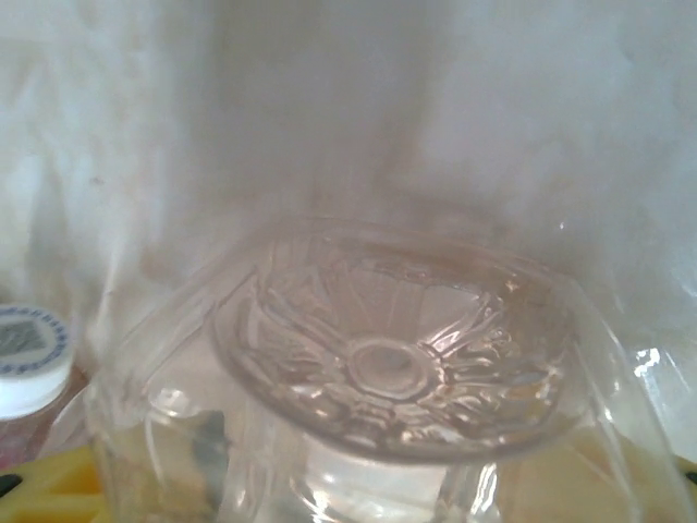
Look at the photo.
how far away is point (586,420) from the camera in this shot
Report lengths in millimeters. 92 millimeters
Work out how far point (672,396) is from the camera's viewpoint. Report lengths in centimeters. 9.1 centimeters
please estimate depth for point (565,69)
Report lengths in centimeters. 8.0 centimeters
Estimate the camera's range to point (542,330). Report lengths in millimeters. 94 millimeters
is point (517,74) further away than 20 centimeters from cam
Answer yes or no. no
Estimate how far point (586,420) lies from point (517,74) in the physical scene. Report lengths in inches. 2.9 inches
